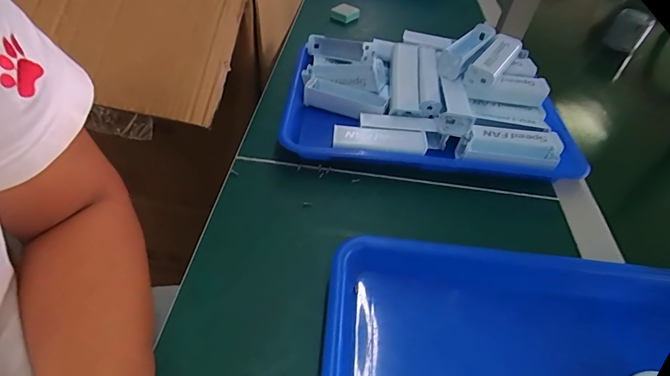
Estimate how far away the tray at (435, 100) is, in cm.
49.4
